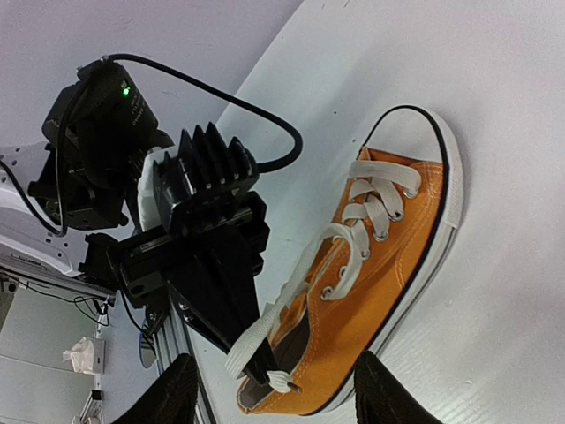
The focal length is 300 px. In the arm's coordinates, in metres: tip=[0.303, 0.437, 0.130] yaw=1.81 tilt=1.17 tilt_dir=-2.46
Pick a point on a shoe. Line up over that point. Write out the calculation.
Shoe: at (350, 291)
Where the gripper would land: (419, 356)
Offset right in the image ≈ -0.023 m
Offset up in the image ≈ 0.046 m
Image right, in the arm's axes = (cos(yaw), sin(yaw)) = (cos(1.81), sin(1.81)) = (-0.237, 0.972)
Image up, in the arm's axes = (-sin(yaw), cos(yaw)) = (-0.972, -0.237)
Move = offset right * image right + offset up * image up = -0.023 * (-0.237, 0.972) + 0.046 * (-0.972, -0.237) = (-0.039, -0.033) m
New position = tip + move = (0.303, 0.437) + (-0.039, -0.033) = (0.264, 0.404) m
Distance to move = sqrt((-0.039)^2 + (-0.033)^2) = 0.051 m
Lined up before the move (within 0.02 m)? 0.051 >= 0.02, so no
